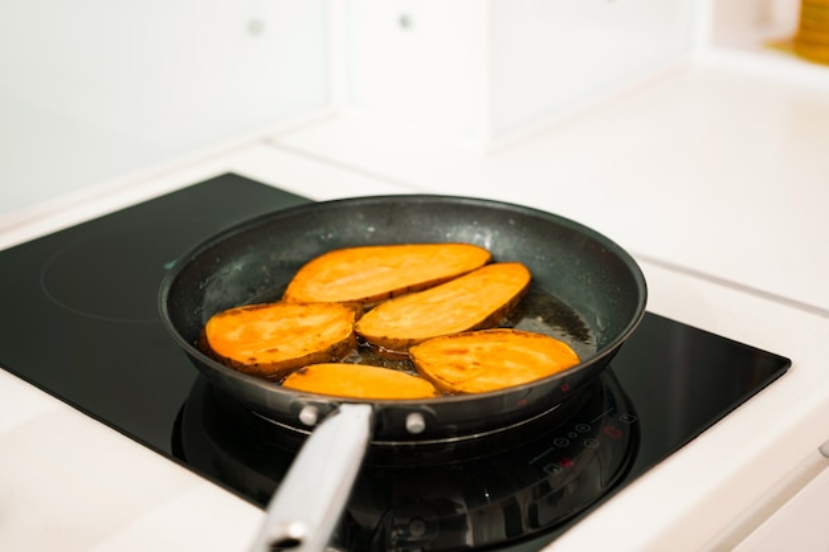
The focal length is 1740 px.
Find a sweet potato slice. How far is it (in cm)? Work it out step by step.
Position in the image: (380, 270)
Edge pixels: (288, 286), (489, 254)
Apparent size = √((489 − 288)² + (286 − 254)²) = 204 px
Actual size ≈ 12.2 cm
Depth = focal length × actual size ÷ apparent size = 1740 × 12.2 ÷ 204 = 104.1 cm
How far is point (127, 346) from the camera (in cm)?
101.2
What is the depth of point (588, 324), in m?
1.015
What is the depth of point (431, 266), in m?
1.047
